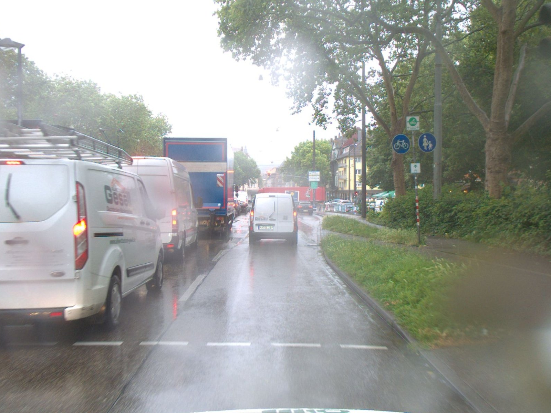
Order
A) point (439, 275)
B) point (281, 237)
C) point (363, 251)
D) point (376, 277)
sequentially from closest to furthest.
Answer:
point (439, 275)
point (376, 277)
point (363, 251)
point (281, 237)

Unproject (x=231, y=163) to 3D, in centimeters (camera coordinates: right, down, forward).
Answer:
(-174, -165, 2223)

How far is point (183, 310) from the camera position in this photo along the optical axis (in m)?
13.6

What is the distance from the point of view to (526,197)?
17638 mm

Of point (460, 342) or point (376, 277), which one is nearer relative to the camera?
point (460, 342)

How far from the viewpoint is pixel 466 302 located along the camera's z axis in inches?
258

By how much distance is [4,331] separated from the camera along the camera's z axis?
568 centimetres

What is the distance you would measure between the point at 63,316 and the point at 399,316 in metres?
3.92

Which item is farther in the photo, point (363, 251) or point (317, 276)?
point (363, 251)

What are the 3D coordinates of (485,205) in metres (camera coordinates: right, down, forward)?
(6.61, -0.03, 17.47)

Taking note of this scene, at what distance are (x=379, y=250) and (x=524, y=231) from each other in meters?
5.15

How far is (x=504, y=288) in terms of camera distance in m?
7.00

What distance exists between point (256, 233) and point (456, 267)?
36.4 ft

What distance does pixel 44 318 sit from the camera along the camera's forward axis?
5.75 metres

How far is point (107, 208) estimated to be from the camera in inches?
255

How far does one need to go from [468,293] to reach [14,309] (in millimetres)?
5495

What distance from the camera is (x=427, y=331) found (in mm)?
6242

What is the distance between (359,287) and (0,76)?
53.0 m

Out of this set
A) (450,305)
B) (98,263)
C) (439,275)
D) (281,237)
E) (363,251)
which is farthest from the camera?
(281,237)

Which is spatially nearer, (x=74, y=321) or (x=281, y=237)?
(x=74, y=321)

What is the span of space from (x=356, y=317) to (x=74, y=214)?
3.84 m

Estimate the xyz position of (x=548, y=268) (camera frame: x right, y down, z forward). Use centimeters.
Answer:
(543, 117, 1105)

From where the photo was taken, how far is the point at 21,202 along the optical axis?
5.73 meters
